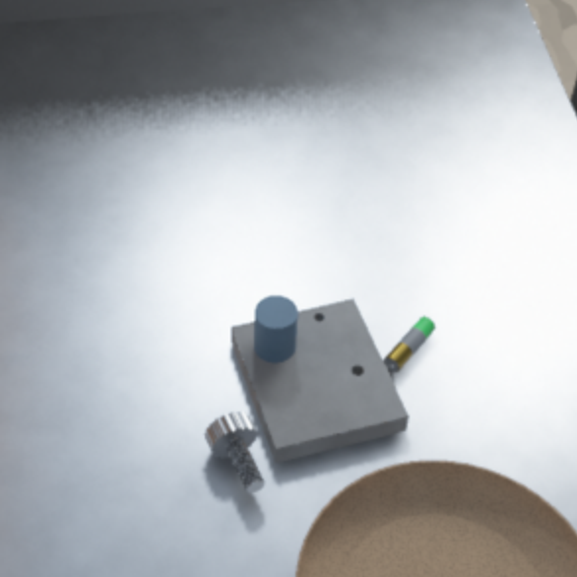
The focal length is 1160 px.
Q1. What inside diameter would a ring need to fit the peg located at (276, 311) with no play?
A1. 44 mm

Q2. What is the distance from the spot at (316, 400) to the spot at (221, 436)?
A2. 108 mm

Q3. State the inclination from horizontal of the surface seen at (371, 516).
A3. 22 deg

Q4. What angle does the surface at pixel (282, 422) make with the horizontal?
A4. 0 deg

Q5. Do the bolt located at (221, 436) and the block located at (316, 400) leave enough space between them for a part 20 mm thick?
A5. no

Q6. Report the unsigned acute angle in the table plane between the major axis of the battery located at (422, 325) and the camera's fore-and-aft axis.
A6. 35 deg

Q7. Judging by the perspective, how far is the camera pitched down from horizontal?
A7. 49 deg

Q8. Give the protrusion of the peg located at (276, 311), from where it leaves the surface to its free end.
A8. 56 mm

